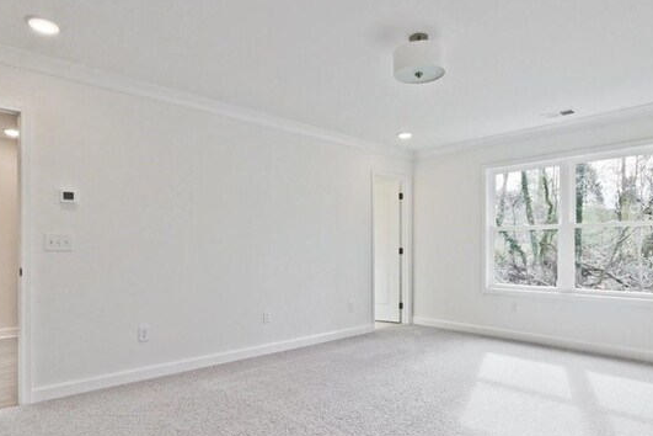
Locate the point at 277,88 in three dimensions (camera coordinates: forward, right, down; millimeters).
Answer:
(3665, -407, -1081)

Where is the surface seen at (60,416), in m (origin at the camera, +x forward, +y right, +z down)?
(2.80, -1.65, 1.23)

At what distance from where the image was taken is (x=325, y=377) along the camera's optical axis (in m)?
3.60

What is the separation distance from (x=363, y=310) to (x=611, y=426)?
3.04 m

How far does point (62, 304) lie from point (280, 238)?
2.01 meters

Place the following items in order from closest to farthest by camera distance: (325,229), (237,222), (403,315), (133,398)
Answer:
1. (133,398)
2. (237,222)
3. (325,229)
4. (403,315)

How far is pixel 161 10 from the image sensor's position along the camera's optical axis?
2.46 m

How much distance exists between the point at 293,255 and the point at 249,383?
5.02ft

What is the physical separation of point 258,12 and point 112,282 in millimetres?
2286

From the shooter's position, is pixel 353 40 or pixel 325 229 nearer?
pixel 353 40

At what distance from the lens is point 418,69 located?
2702 mm

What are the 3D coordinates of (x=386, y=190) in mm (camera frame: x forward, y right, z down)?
(6305, 867, -399)

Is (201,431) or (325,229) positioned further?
(325,229)

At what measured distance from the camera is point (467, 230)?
5510mm

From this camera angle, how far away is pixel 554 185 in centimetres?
496

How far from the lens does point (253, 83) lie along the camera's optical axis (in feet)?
11.7

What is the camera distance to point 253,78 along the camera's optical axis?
3.46 meters

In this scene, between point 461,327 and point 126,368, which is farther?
point 461,327

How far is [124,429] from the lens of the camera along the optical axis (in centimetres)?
262

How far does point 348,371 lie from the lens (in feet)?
12.4

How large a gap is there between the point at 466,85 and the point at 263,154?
2033 millimetres

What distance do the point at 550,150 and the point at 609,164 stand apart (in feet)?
1.93

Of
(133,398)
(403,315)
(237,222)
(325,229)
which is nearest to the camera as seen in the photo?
(133,398)
